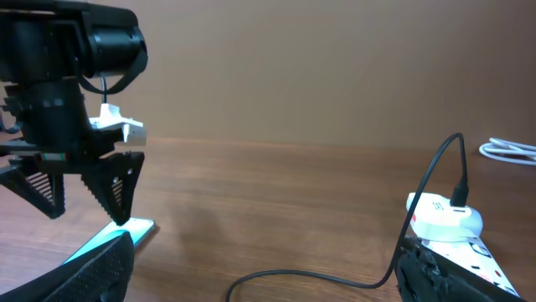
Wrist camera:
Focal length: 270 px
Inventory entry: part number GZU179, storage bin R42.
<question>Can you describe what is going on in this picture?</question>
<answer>A robot arm with an open gripper hangs over a wooden table on the left, above a flat light-coloured item. On the right, a cord is plugged into a rounded device with a patterned card-like item beside it, and another coiled cord lies further back. Parts of the camera's own gripper show at the bottom edge.</answer>
<question>left or right for the spot at pixel (443,220)</question>
<answer>right</answer>
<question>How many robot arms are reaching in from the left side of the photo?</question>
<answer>One</answer>
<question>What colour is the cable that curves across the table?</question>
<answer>Black</answer>
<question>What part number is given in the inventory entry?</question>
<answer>GZU179</answer>
